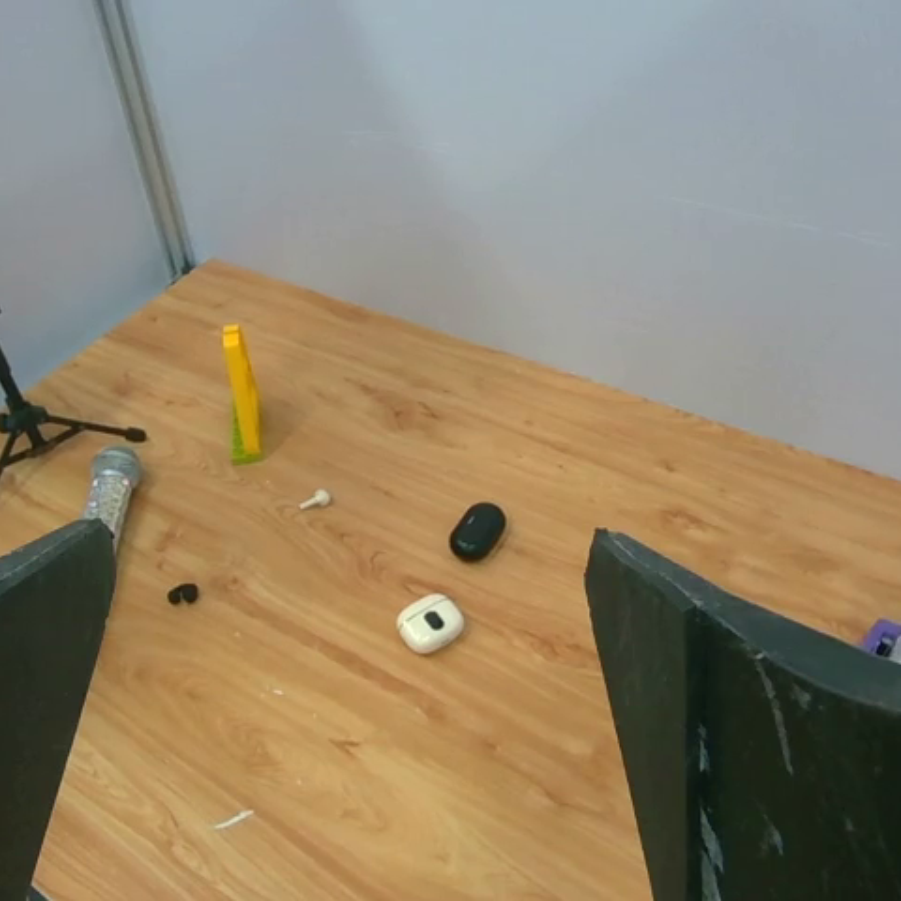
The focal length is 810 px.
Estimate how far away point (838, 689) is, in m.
0.072
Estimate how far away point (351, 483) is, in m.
0.828
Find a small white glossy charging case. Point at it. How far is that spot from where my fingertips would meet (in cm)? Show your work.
Where the fingertips would meet: at (346, 543), depth: about 14.9 cm
Small white glossy charging case: at (434, 618), depth: about 67.6 cm
Forward = object depth - fingertip depth = 67.6 - 14.9 = 52.7 cm
Right of the fingertips: about 5.3 cm
Down from the fingertips: about 12.7 cm
Total distance = sqrt(forward^2 + right^2 + down^2) = sqrt(52.7^2 + 5.3^2 + 12.7^2) = 54.5 cm
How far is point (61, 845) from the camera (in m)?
0.584
